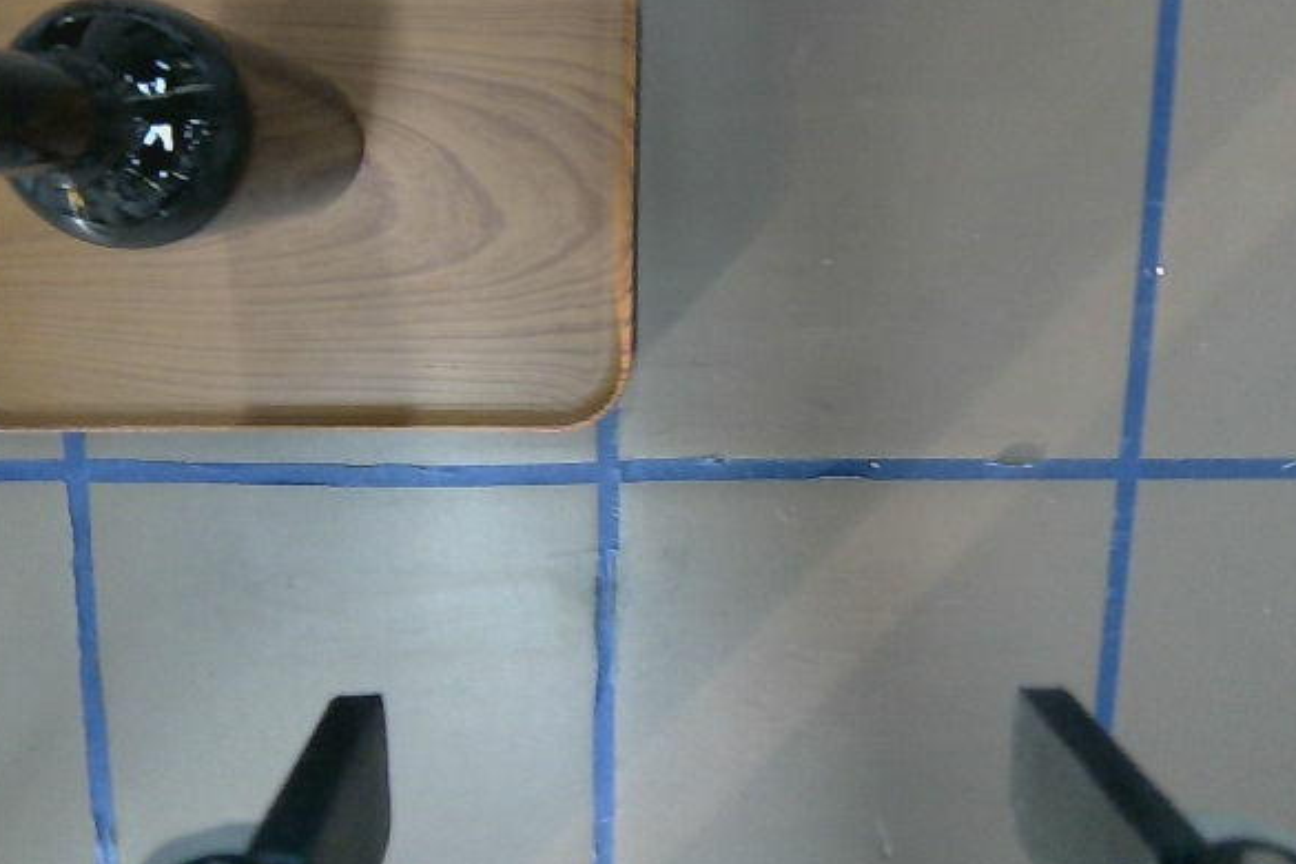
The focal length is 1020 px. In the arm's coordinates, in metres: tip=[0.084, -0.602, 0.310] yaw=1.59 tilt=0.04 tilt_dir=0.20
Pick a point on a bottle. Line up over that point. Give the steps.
Bottle: pixel (142, 127)
Where the gripper would land: (636, 376)
Error right in the picture: about -0.137 m
Error up in the picture: about 0.100 m
Picture right, in the arm's axes = (cos(yaw), sin(yaw)) = (cos(1.59), sin(1.59)) = (-0.019, 1.000)
Picture up, in the arm's axes = (-sin(yaw), cos(yaw)) = (-1.000, -0.019)
Move = error right * picture right + error up * picture up = -0.137 * (-0.019, 1.000) + 0.100 * (-1.000, -0.019) = (-0.097, -0.139) m
Goal = tip + move = (0.084, -0.602) + (-0.097, -0.139) = (-0.013, -0.741) m
Distance to move = sqrt((-0.097)^2 + (-0.139)^2) = 0.169 m
Already lined up (within 0.02 m)? 0.169 >= 0.02, so no
